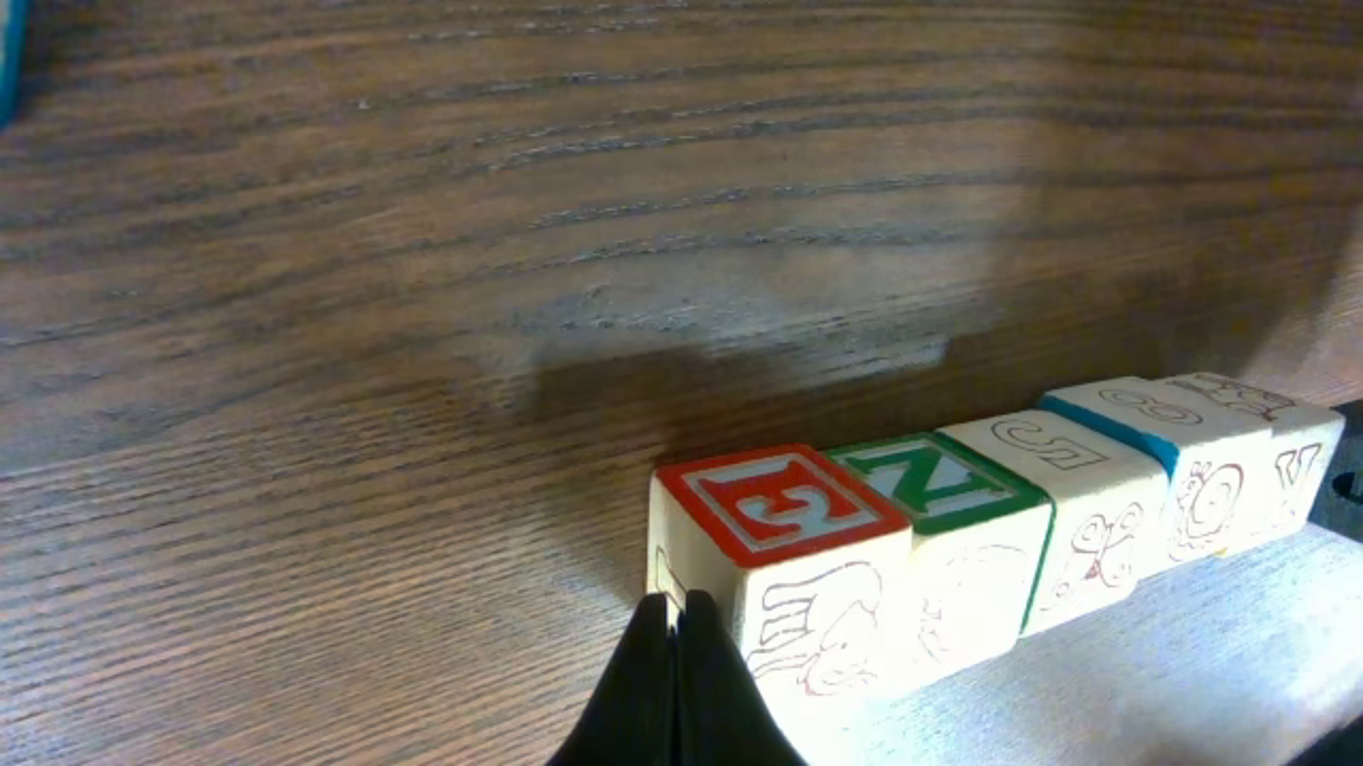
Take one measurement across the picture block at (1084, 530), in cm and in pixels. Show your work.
Real span ≈ 3.9 cm
Opposite edges: (1035, 411), (1114, 602)
Apparent span = √((1114 − 1035)² + (602 − 411)²) = 207 px
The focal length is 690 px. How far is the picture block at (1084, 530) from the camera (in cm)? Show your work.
Distance = focal length × real span / apparent span = 690 × 3.9 / 207 = 13.0 cm
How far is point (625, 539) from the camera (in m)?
0.12
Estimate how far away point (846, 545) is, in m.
0.10
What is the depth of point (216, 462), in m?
0.08
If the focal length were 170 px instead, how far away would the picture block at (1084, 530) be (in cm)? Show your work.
Distance = focal length × real span / apparent span = 170 × 3.9 / 207 = 3.2 cm
